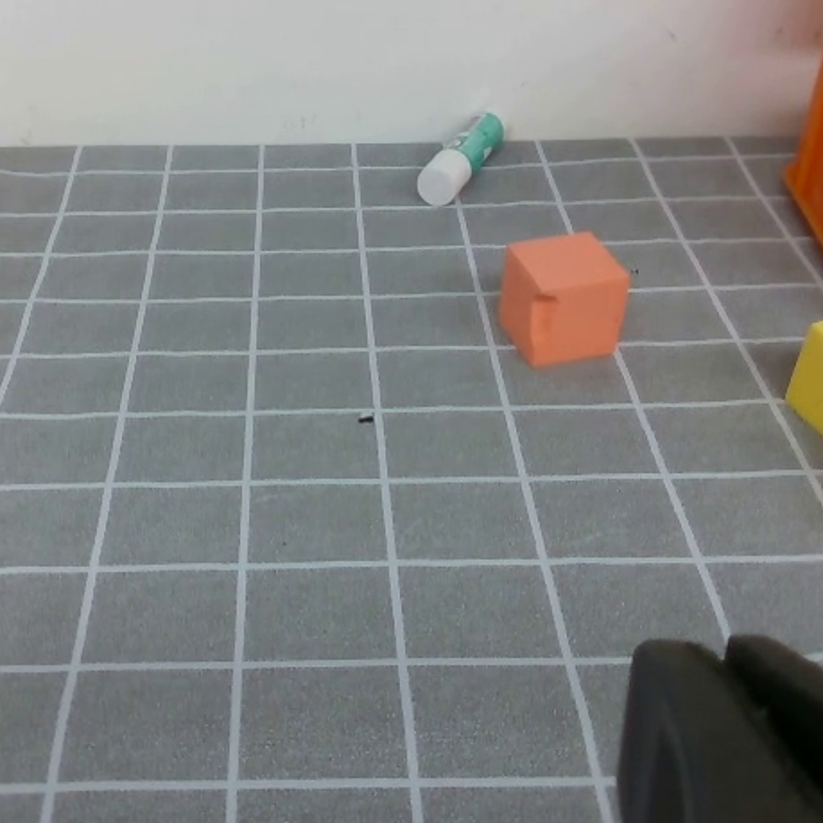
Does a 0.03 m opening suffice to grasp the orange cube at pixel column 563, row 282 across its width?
no
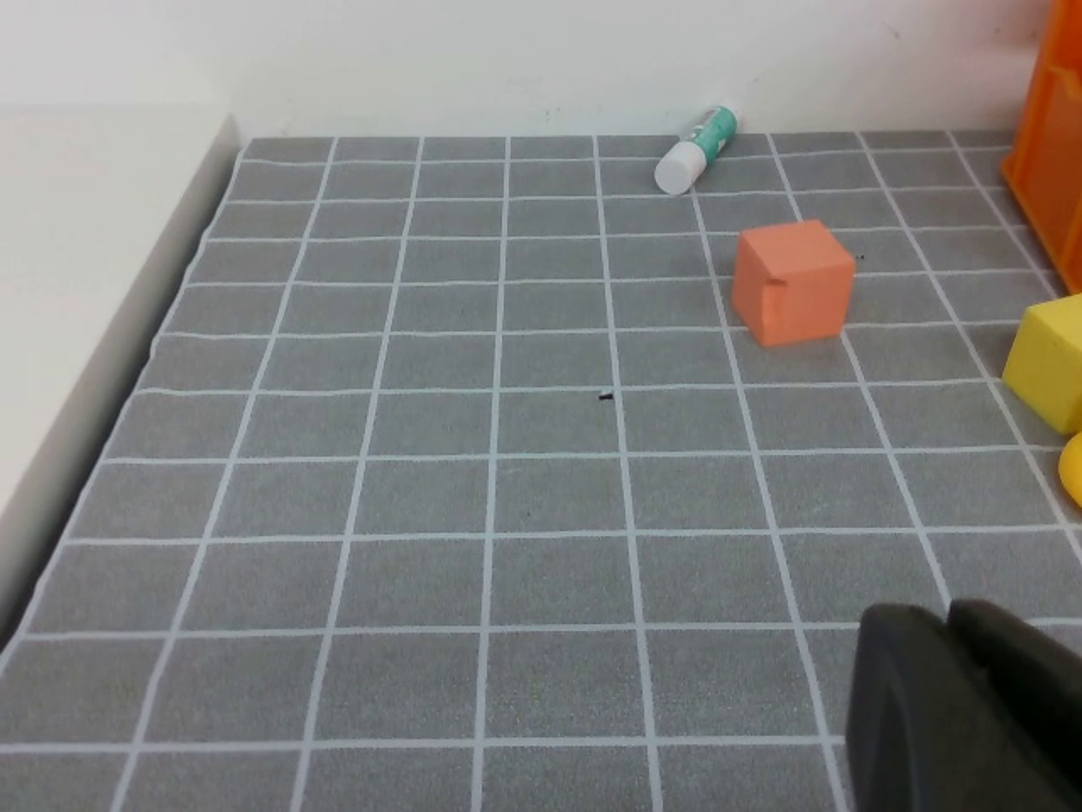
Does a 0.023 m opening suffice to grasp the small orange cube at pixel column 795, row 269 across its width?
no
